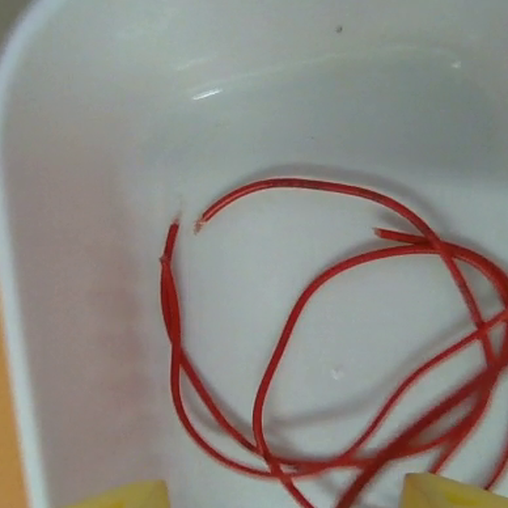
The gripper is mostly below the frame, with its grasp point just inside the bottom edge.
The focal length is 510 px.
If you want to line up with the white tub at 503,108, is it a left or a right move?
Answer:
right
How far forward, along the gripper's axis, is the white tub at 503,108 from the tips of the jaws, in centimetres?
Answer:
10.4
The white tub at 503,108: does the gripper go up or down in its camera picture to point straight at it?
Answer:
up
